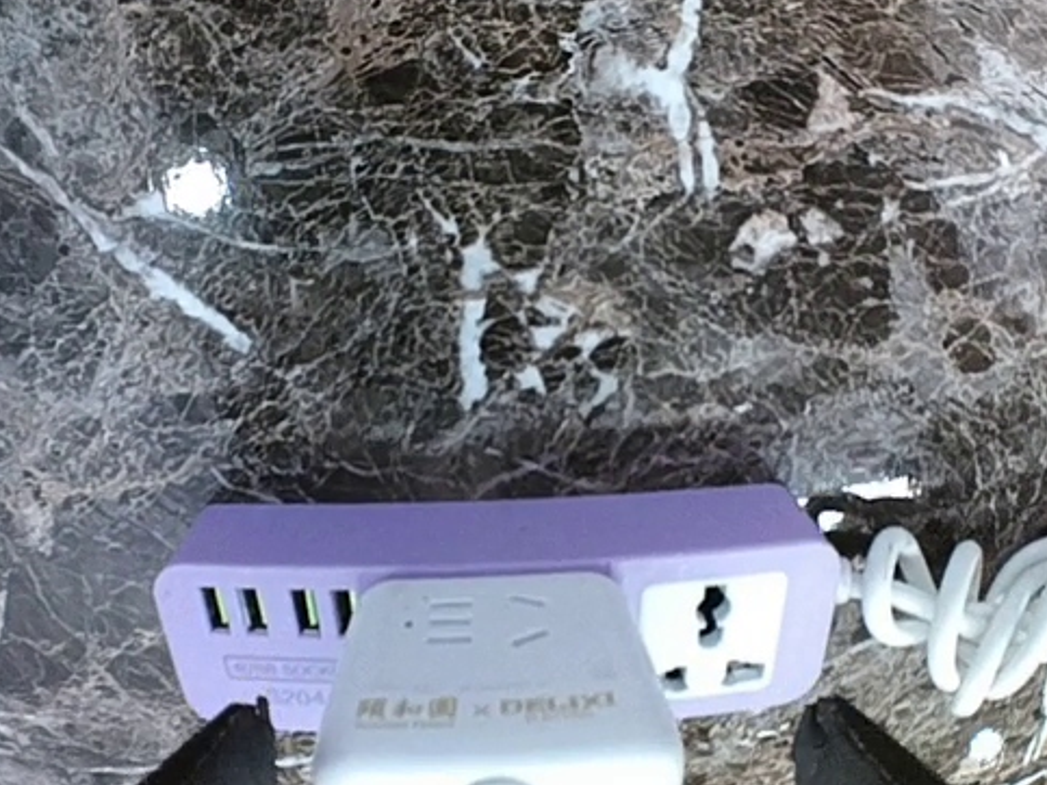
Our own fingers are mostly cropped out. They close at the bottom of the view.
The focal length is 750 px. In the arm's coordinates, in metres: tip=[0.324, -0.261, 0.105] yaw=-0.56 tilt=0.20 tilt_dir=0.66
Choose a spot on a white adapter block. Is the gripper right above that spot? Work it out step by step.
White adapter block: at (497, 721)
Where the gripper would land: (538, 707)
Offset right in the picture ~ -0.006 m
Offset up in the picture ~ -0.002 m
Picture right, in the arm's axes = (cos(yaw), sin(yaw)) = (cos(-0.56), sin(-0.56)) = (0.847, -0.531)
Picture up, in the arm's axes = (-sin(yaw), cos(yaw)) = (0.531, 0.847)
Move = offset right * picture right + offset up * picture up = -0.006 * (0.847, -0.531) + (-0.002) * (0.531, 0.847) = (-0.006, 0.001) m
Target = tip + move = (0.324, -0.261) + (-0.006, 0.001) = (0.318, -0.260) m
Length of the move = sqrt((-0.006)**2 + 0.001**2) = 0.006 m
Lined up (within 0.02 m)? 0.006 < 0.02, so yes
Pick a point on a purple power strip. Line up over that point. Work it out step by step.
Purple power strip: at (256, 590)
Where the gripper would land: (538, 707)
Offset right in the picture ~ -0.058 m
Offset up in the picture ~ -0.011 m, after correcting for the viewing angle (in raw pixels, the point is above the landing spot)
Picture right, in the arm's axes = (cos(yaw), sin(yaw)) = (cos(-0.56), sin(-0.56)) = (0.847, -0.531)
Picture up, in the arm's axes = (-sin(yaw), cos(yaw)) = (0.531, 0.847)
Move = offset right * picture right + offset up * picture up = -0.058 * (0.847, -0.531) + (-0.011) * (0.531, 0.847) = (-0.055, 0.021) m
Target = tip + move = (0.324, -0.261) + (-0.055, 0.021) = (0.269, -0.240) m
Length of the move = sqrt((-0.055)**2 + 0.021**2) = 0.059 m
Already lined up (within 0.02 m)? 0.059 >= 0.02, so no
